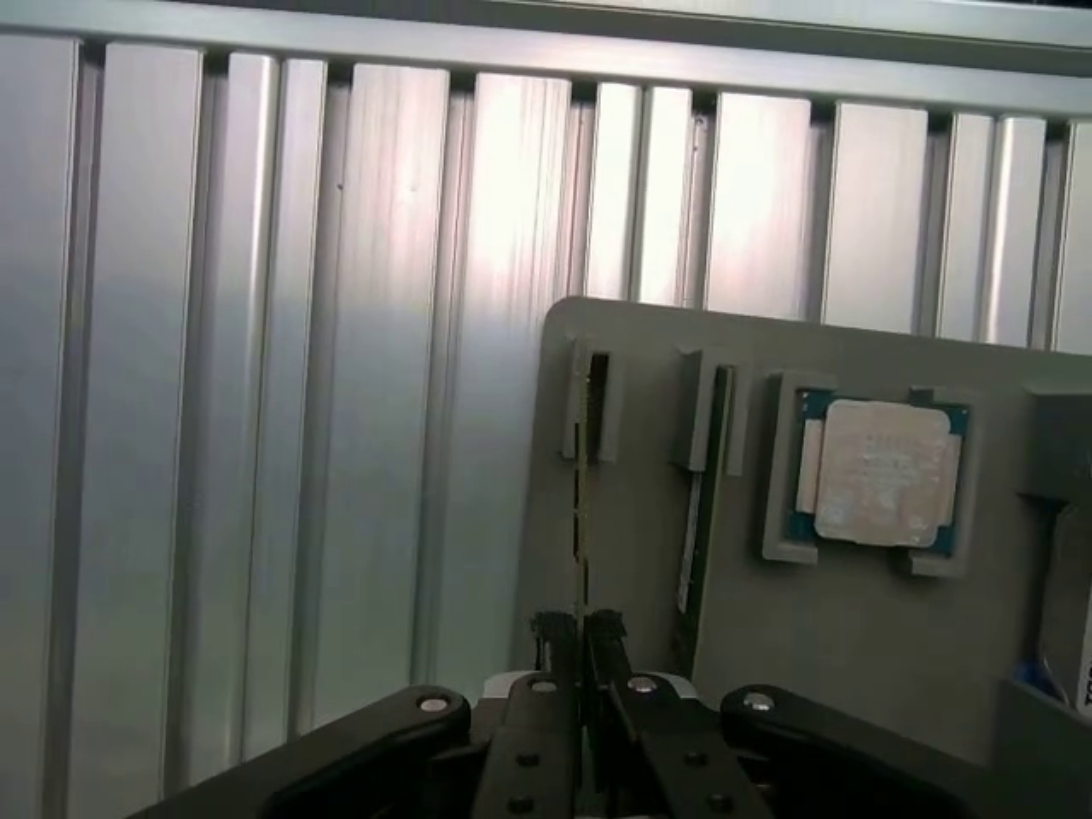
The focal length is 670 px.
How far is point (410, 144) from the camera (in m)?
0.22
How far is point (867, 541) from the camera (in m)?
0.20
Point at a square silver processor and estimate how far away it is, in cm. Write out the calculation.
Pixel: (889, 456)
Opposite edges: (803, 465), (954, 482)
Span in pixels = √((954 − 803)² + (482 − 465)²) = 152 px
Physical span ≈ 4.8 cm
Distance = focal length × physical span ÷ span in pixels = 670 × 4.8 ÷ 152 = 21.2 cm
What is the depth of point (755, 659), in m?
0.22
